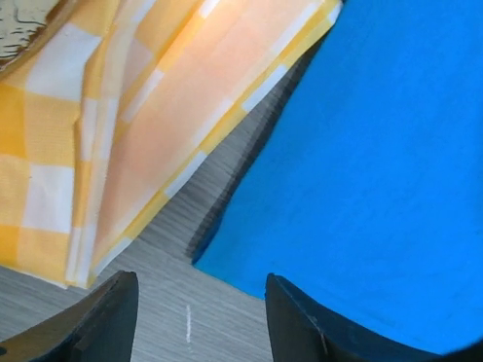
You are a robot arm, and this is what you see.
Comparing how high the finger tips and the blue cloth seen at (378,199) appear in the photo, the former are lower.
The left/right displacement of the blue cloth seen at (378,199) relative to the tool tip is 9.7 cm right.
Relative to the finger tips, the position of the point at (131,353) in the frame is lower.
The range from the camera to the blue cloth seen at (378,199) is 20.9 cm.
